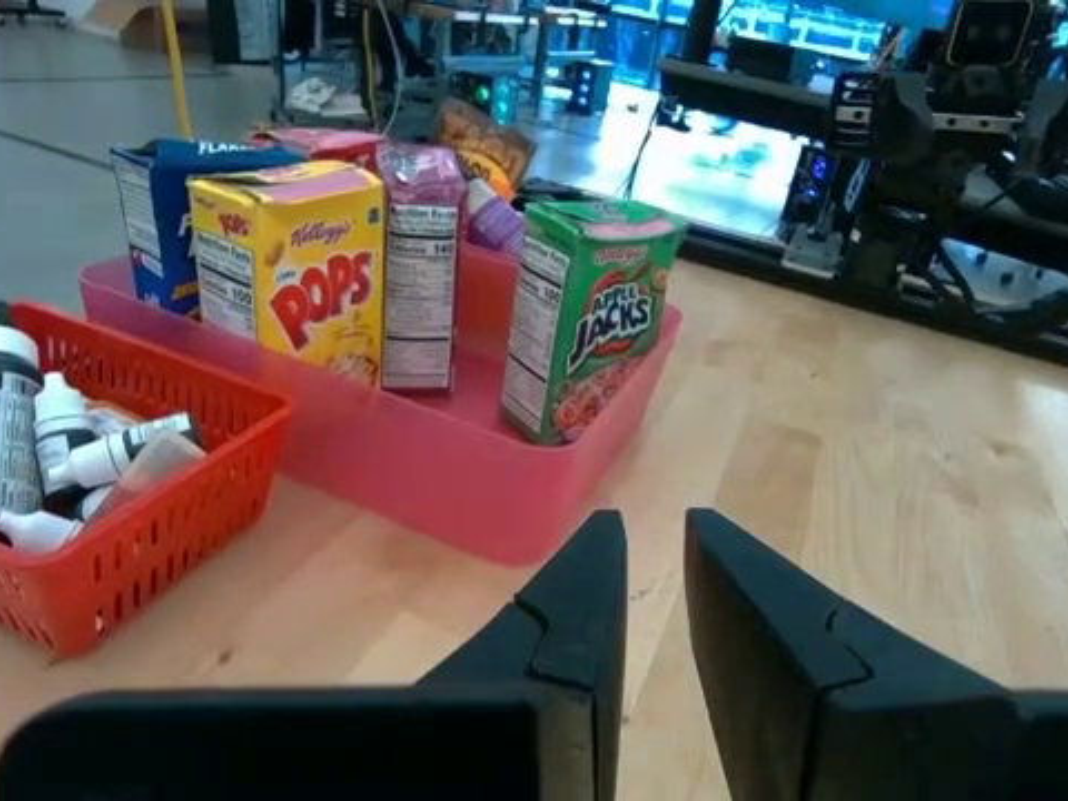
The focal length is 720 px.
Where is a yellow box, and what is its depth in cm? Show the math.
Location: (290, 268)
Opposite edges: (196, 274), (386, 274)
Span in pixels = 386 - 196 = 190 px
Actual span ≈ 8.2 cm
Depth = focal length · actual span / span in pixels = 720 · 8.2 / 190 = 31.1 cm
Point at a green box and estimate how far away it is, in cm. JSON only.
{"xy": [581, 314], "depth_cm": 34.7}
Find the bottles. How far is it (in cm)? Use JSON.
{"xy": [21, 434], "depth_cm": 25.3}
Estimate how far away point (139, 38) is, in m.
5.25
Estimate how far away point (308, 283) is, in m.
0.31
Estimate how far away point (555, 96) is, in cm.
550.1
